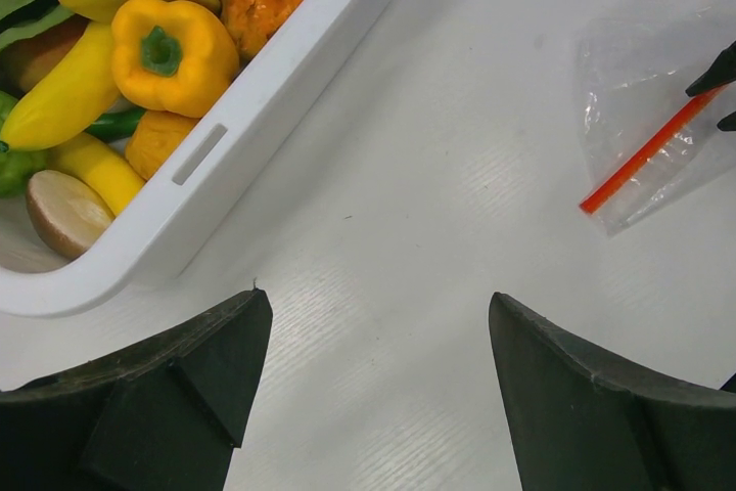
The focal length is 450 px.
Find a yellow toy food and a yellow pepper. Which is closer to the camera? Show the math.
Yellow toy food: at (83, 158), depth ~ 32.0 cm
Yellow pepper: at (176, 63), depth ~ 28.0 cm
Compare the depths: 28.0 < 32.0
Closer to the camera: yellow pepper
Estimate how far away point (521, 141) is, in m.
0.411
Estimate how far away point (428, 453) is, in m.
0.337
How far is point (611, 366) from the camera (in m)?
0.085
